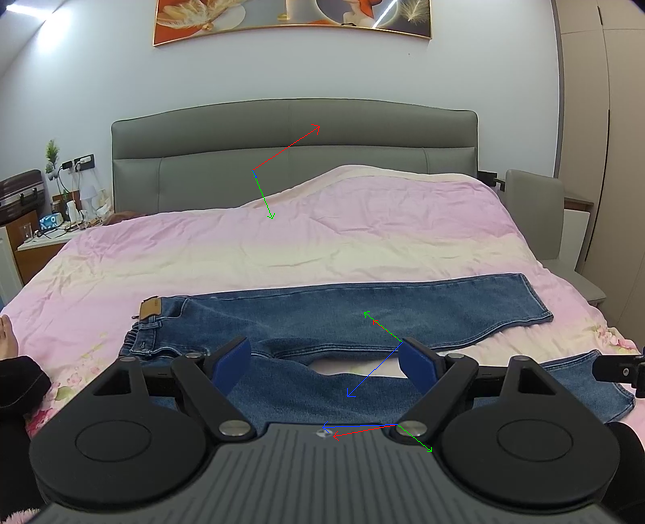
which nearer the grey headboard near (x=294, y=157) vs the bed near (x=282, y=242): the bed
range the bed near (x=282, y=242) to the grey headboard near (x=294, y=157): 56.4 cm
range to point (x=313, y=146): 126.1 cm
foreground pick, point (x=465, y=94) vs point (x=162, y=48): point (x=162, y=48)
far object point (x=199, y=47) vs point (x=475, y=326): point (x=199, y=47)
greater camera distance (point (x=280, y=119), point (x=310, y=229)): point (x=280, y=119)
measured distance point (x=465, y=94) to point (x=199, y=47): 141.8 cm
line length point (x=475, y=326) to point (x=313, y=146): 103.8 cm
